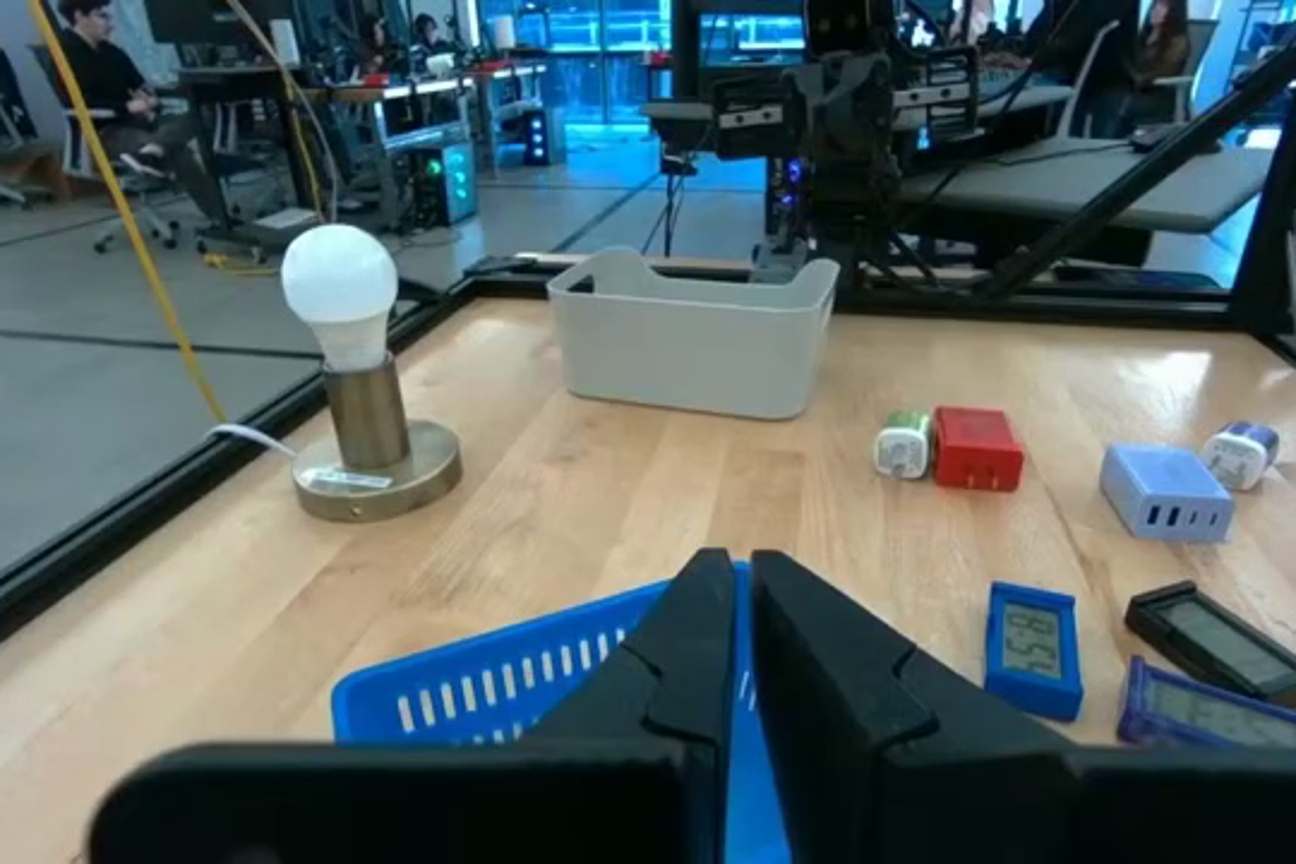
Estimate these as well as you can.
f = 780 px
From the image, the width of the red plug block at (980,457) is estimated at 4.5 centimetres.
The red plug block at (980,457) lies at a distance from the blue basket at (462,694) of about 32.0 centimetres.
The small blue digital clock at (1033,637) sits 32.7 centimetres from the camera.
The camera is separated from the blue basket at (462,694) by 26.4 centimetres.
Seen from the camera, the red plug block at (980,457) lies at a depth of 44.7 centimetres.
